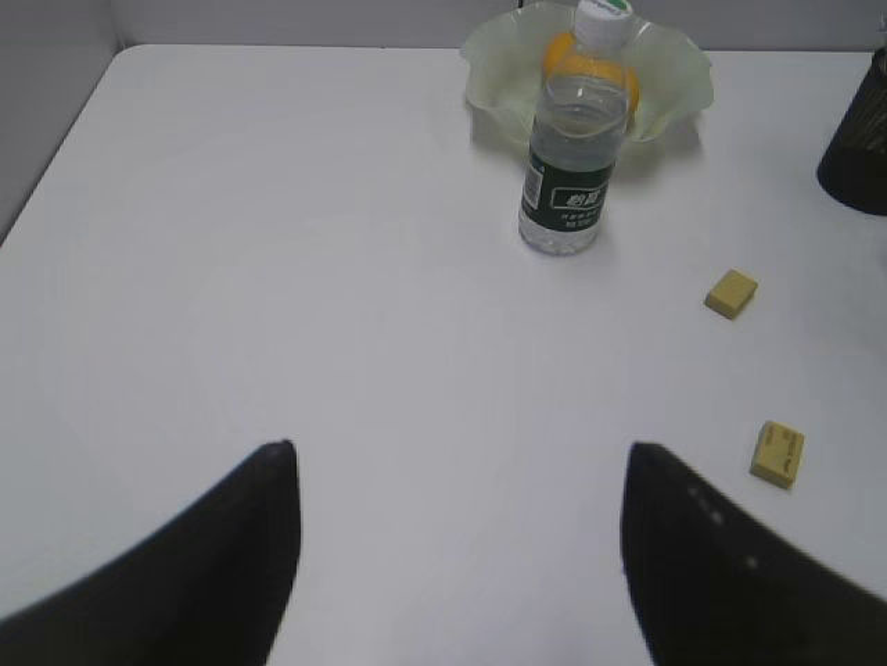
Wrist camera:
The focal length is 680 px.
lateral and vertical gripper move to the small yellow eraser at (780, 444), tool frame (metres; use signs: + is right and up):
[0.19, -0.14]
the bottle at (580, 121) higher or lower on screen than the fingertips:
higher
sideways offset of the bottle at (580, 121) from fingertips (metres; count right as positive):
0.08
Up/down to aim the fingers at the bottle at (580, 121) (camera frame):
up
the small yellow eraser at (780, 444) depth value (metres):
0.39
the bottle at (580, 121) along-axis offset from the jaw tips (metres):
0.33
